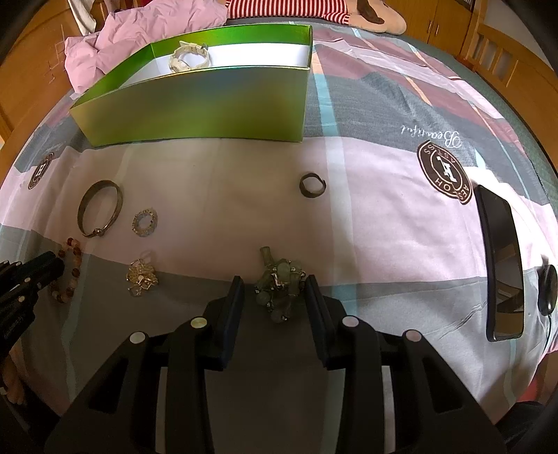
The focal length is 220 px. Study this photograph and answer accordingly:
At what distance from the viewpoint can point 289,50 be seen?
241 mm

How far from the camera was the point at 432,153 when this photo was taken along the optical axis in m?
0.179

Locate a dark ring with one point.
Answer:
(311, 186)

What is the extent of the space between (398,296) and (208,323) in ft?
0.379

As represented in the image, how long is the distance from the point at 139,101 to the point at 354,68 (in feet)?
0.971

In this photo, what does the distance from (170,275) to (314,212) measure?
107 millimetres

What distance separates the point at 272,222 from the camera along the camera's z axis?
145 millimetres

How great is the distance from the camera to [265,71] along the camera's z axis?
120mm

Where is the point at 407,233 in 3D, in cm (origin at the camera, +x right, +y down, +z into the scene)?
(9.9, 0.5, 14.0)

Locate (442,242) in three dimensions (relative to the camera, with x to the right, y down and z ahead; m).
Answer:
(0.135, 0.013, 0.136)

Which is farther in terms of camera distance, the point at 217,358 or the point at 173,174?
the point at 173,174

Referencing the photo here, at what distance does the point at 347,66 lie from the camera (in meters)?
0.253

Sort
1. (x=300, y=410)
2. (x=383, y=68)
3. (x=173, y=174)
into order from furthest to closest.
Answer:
1. (x=383, y=68)
2. (x=173, y=174)
3. (x=300, y=410)

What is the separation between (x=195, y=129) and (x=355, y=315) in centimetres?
19.7

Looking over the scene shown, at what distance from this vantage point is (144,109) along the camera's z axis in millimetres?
151

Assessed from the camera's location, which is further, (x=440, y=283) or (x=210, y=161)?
(x=210, y=161)

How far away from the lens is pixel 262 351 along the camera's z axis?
0.107 meters

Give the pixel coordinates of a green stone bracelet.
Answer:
[280,287]

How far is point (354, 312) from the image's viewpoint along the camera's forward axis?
11.6 cm

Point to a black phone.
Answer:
(502, 265)

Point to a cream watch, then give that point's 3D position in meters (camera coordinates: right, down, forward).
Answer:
(189, 56), at (-0.141, -0.282, 0.248)
